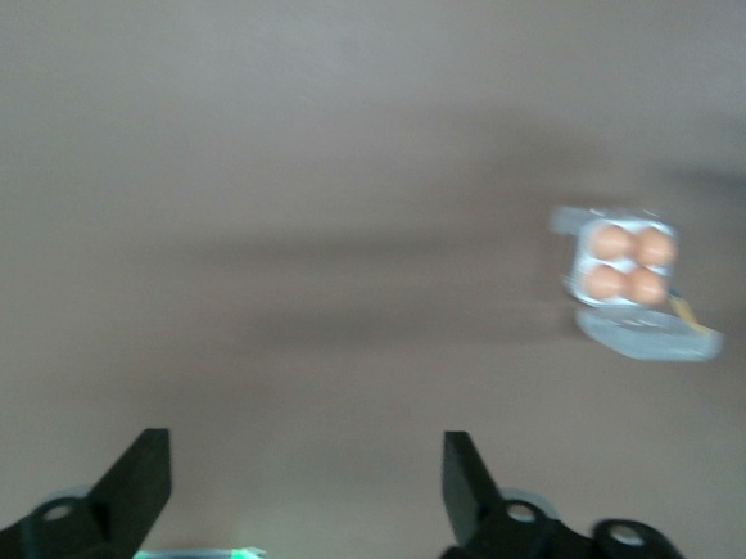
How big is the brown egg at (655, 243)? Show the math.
Actual size ~ 4.0 cm
Edges: (655, 228), (655, 264)
Size in the image = 264 - 228 = 36 px
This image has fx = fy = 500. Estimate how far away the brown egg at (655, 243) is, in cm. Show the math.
Distance from the camera = focal length * actual size / size in the image = 500 * 4.0 / 36 = 55.6 cm
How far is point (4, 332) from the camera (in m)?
0.558
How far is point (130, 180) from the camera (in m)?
0.527
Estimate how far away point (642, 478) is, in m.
0.669
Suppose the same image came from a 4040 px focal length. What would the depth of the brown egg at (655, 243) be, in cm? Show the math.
Distance from the camera = focal length * actual size / size in the image = 4040 * 4.0 / 36 = 448.9 cm
